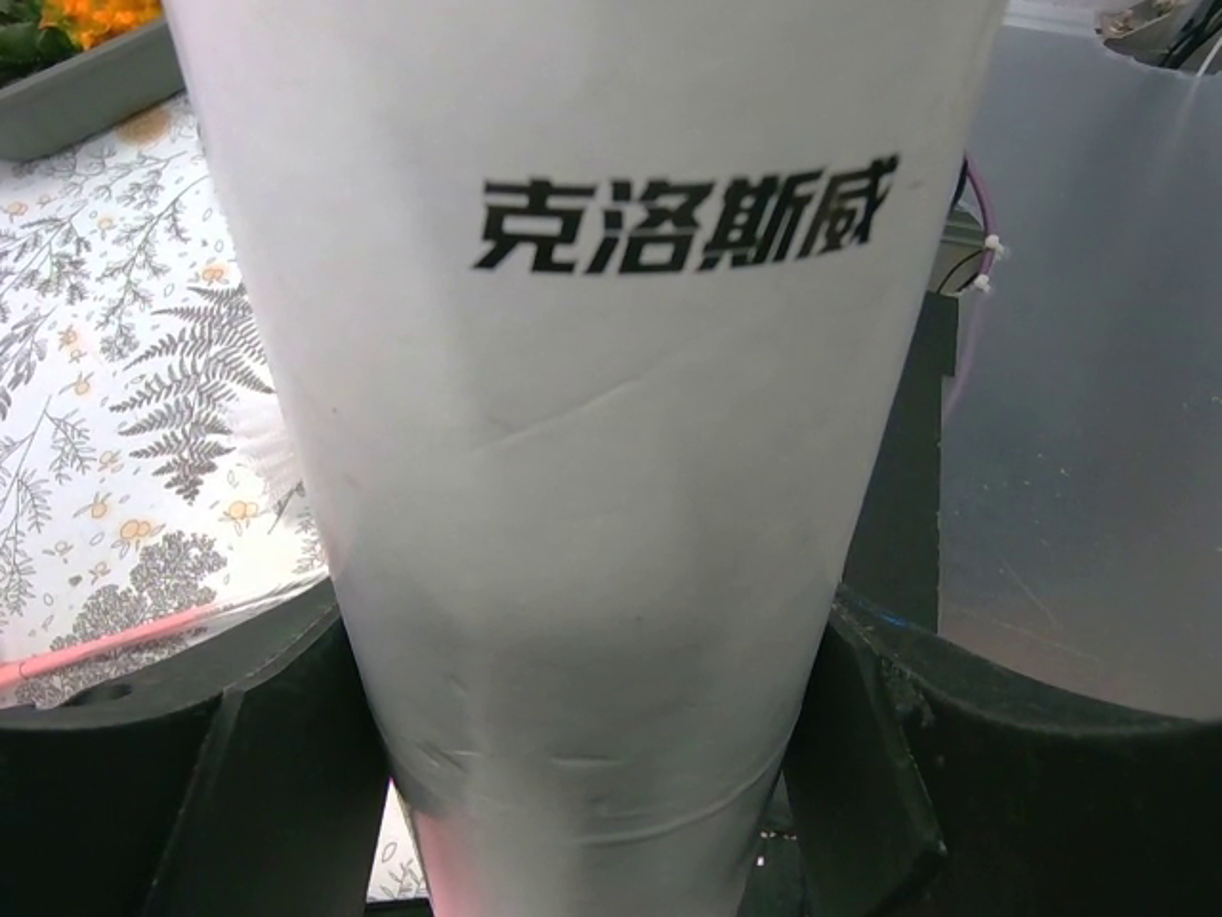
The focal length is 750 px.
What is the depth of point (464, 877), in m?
0.106
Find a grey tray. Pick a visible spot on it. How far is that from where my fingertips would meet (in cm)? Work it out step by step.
Where the fingertips would meet: at (589, 556), depth ≈ 14.9 cm
Grey tray: at (100, 86), depth ≈ 51.7 cm
Forward = object depth - fingertip depth = 51.7 - 14.9 = 36.8 cm
Right of the fingertips ≈ -34.5 cm
Down from the fingertips ≈ -28.3 cm
Total distance = √(forward² + right² + down²) = √(36.8² + (-34.5)² + (-28.3)²) = 57.8 cm
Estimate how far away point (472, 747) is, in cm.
8.5
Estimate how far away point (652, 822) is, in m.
0.091
